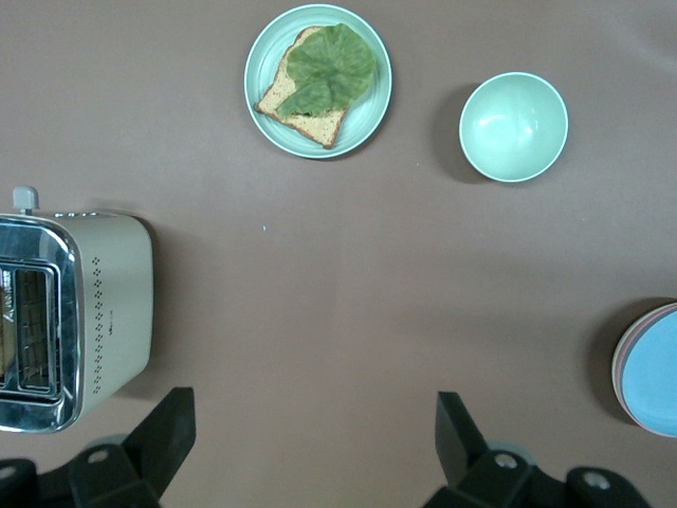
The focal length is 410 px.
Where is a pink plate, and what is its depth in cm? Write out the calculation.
Position in the image: (620, 360)
Edges: (644, 314), (644, 428)
Apparent size = 428 − 314 = 114 px
Physical size ≈ 15.8 cm
Depth = focal length × physical size / apparent size = 410 × 15.8 / 114 = 56.8 cm
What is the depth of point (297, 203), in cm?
59.2
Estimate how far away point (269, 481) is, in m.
0.651
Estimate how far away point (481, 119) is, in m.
0.548
